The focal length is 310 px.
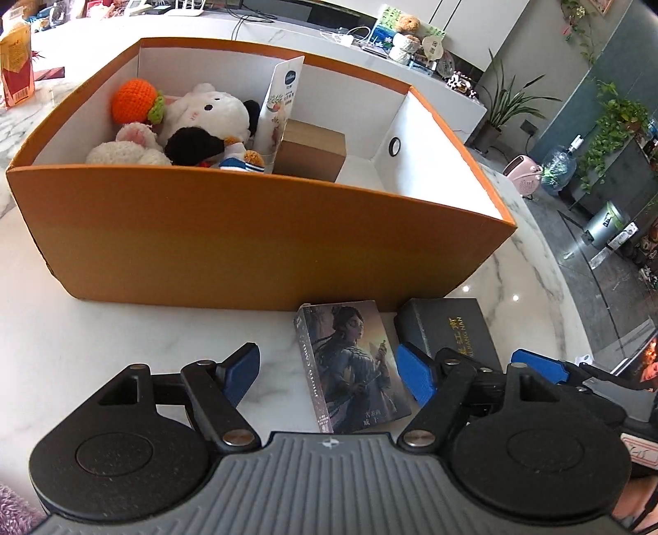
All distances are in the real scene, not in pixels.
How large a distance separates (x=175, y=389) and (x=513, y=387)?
0.104 meters

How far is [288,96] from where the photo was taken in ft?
0.831

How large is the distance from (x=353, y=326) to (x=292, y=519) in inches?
6.34

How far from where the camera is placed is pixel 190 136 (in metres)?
0.207

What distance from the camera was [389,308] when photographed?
23.5 cm

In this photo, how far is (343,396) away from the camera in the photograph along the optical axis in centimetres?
16.9

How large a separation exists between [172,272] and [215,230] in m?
0.044

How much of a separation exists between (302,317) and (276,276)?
34mm

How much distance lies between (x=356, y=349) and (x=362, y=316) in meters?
0.025

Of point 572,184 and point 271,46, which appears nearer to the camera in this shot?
point 271,46

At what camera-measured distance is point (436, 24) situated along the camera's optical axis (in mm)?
1198

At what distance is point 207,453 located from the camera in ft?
0.172

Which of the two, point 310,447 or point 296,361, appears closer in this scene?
point 310,447

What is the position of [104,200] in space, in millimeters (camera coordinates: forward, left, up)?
(106, 100, 33)

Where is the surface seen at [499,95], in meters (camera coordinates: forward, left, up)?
(1.411, -1.028, 1.092)

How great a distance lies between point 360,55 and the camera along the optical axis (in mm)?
1225

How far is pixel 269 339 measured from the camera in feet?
0.646

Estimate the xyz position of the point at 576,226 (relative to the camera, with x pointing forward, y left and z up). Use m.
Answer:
(1.813, -1.936, 0.385)

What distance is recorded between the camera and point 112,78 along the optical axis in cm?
15.3

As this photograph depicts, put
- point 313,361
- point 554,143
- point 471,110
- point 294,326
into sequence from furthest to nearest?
1. point 554,143
2. point 471,110
3. point 294,326
4. point 313,361

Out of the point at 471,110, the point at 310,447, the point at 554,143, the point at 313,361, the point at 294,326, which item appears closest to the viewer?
the point at 310,447

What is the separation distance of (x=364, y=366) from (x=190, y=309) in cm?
12.0

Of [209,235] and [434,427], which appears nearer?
[434,427]
